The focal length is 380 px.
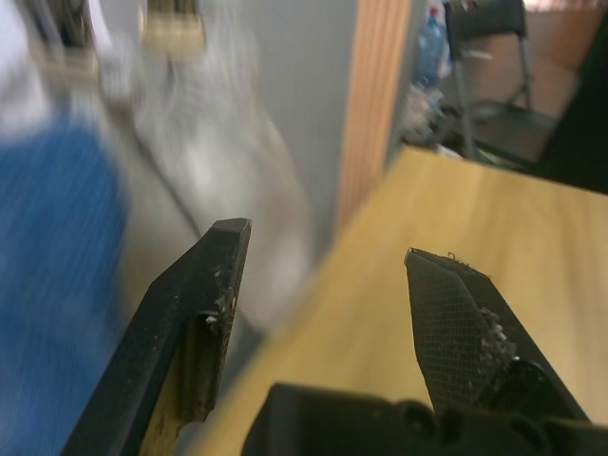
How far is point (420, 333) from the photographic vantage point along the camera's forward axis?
9.2 cm

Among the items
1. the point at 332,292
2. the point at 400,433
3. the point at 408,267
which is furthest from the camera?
the point at 332,292

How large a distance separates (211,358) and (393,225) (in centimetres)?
29.2

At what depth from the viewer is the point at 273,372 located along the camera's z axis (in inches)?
9.42

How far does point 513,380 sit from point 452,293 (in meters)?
0.021

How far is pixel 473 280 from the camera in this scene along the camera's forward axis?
0.257 ft

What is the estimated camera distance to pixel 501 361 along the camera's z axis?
0.063 metres

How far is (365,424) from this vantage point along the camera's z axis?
5.1 cm

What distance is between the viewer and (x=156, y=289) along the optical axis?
67 mm

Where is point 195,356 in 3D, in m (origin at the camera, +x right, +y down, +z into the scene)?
(-0.019, 0.023, 0.067)

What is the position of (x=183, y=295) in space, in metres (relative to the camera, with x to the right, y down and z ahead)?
(-0.021, 0.012, 0.067)

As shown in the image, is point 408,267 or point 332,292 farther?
point 332,292

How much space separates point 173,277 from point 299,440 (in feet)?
0.120

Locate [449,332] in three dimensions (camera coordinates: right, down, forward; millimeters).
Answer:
(30, 22, 78)

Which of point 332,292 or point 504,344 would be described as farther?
point 332,292

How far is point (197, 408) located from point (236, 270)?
2.7 cm

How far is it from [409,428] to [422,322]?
43mm

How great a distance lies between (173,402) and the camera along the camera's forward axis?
0.061 meters

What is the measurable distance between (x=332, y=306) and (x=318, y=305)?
0.41 inches

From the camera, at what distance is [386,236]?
32.8 cm

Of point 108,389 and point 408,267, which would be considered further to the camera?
point 408,267

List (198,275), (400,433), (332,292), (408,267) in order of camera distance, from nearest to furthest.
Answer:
(400,433), (198,275), (408,267), (332,292)

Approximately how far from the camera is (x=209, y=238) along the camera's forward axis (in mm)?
82
